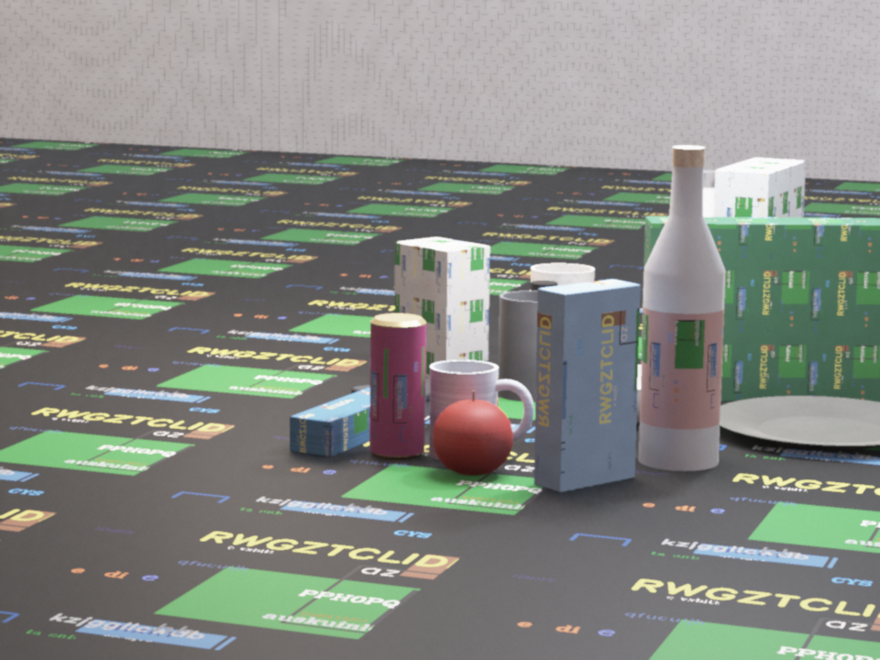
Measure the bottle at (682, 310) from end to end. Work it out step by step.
Real size ~ 30.4 cm
Edges: (678, 470), (688, 146)
Size in the image = sqrt((688 - 678)**2 + (470 - 146)**2) = 324 px
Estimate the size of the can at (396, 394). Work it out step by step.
Real size ~ 13.9 cm
Edges: (396, 459), (398, 314)
Size in the image = sqrt((398 - 396)**2 + (459 - 314)**2) = 145 px
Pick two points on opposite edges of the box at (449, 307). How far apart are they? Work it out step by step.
Real size ~ 10.8 cm
Edges: (394, 307), (488, 307)
Size in the image = 488 - 394 = 94 px
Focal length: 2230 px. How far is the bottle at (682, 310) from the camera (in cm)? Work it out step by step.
Distance from the camera = focal length * real size / size in the image = 2230 * 30.4 / 324 = 209.2 cm
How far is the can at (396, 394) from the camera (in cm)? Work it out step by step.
Distance from the camera = focal length * real size / size in the image = 2230 * 13.9 / 145 = 213.8 cm
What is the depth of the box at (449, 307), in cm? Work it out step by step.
Distance from the camera = focal length * real size / size in the image = 2230 * 10.8 / 94 = 256.2 cm
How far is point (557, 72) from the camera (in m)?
4.710
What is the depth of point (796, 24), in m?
4.526
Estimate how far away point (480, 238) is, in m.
3.627
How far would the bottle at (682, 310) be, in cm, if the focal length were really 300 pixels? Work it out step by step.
Distance from the camera = focal length * real size / size in the image = 300 * 30.4 / 324 = 28.1 cm
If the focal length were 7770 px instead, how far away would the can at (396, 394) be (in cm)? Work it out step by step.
Distance from the camera = focal length * real size / size in the image = 7770 * 13.9 / 145 = 744.8 cm
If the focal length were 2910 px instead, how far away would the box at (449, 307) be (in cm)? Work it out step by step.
Distance from the camera = focal length * real size / size in the image = 2910 * 10.8 / 94 = 334.3 cm
